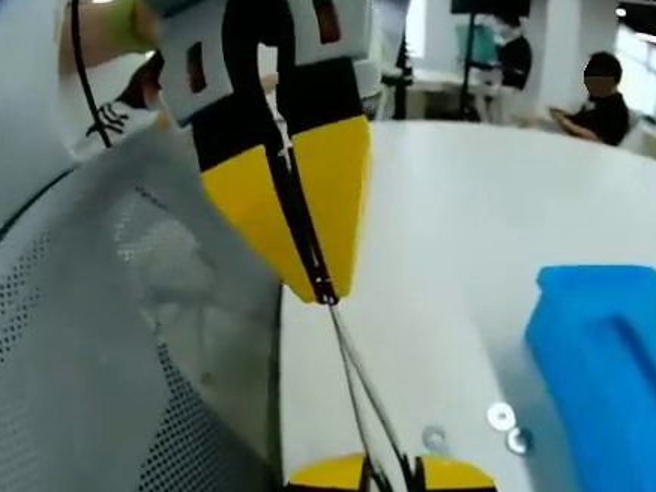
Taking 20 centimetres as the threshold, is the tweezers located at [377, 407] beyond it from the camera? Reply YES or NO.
NO
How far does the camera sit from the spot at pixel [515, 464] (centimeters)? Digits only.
11.2
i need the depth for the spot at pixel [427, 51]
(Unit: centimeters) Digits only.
321.2
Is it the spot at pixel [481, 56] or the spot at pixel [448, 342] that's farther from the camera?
spot at pixel [481, 56]
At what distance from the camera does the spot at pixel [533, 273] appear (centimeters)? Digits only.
23.0
